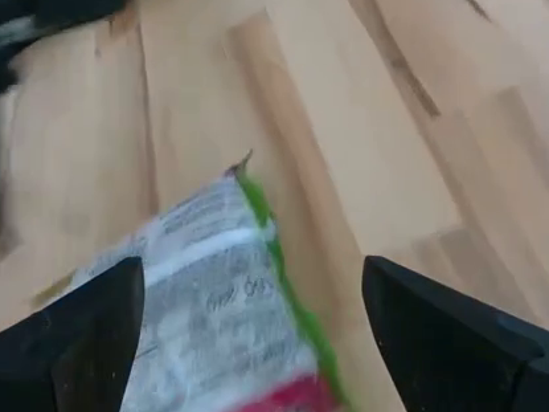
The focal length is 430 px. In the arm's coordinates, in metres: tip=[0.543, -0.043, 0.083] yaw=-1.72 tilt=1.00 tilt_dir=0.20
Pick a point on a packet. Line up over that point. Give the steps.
Packet: at (214, 308)
Going straight down, the gripper lands at: (339, 337)
Gap right in the picture ~ -0.039 m
Gap up in the picture ~ 0.010 m
Picture right, in the arm's axes = (cos(yaw), sin(yaw)) = (cos(-1.72), sin(-1.72)) = (-0.149, -0.989)
Picture up, in the arm's axes = (-sin(yaw), cos(yaw)) = (0.989, -0.149)
Move = gap right * picture right + gap up * picture up = -0.039 * (-0.149, -0.989) + 0.010 * (0.989, -0.149) = (0.016, 0.037) m
Goal = tip + move = (0.543, -0.043) + (0.016, 0.037) = (0.559, -0.006) m
Distance to move = sqrt(0.016**2 + 0.037**2) = 0.040 m
Already lined up (within 0.02 m)? 0.040 >= 0.02, so no
